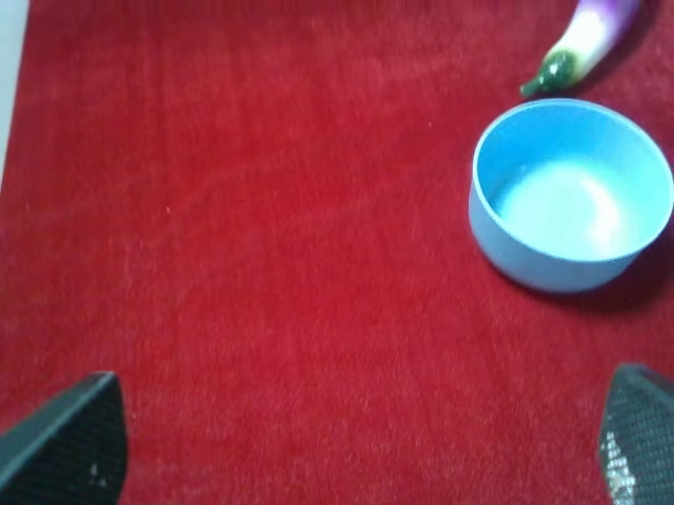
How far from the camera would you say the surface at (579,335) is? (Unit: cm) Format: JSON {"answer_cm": 37.4}
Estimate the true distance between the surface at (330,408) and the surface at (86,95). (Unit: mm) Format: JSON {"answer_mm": 307}
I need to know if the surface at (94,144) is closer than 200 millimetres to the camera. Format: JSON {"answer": false}
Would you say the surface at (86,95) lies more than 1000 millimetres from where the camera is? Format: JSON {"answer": false}
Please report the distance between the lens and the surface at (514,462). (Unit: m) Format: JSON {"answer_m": 0.341}
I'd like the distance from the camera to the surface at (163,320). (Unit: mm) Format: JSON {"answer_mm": 392}
